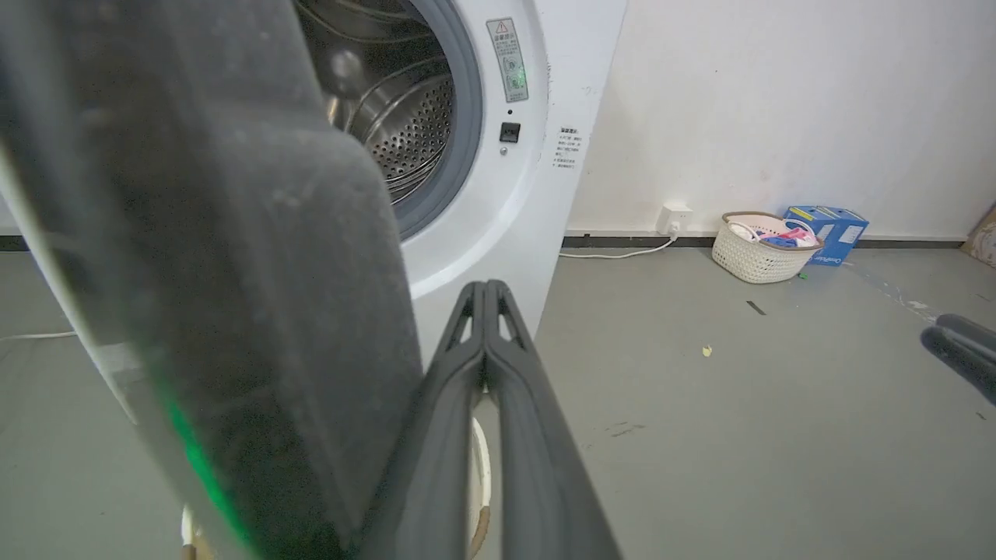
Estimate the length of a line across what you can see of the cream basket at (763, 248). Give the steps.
Real size: about 28.2 cm
Endpoints: (717, 234), (806, 262)
Apparent size = sqrt((806 - 717)^2 + (262 - 234)^2) = 93 px
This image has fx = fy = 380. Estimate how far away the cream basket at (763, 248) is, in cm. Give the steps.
Depth = focal length * real size / apparent size = 380 * 28.2 / 93 = 115.2 cm
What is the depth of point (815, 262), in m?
1.33
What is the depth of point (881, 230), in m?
1.52
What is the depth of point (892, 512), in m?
0.60
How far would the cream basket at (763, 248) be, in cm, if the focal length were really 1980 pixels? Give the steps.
Depth = focal length * real size / apparent size = 1980 * 28.2 / 93 = 600.4 cm
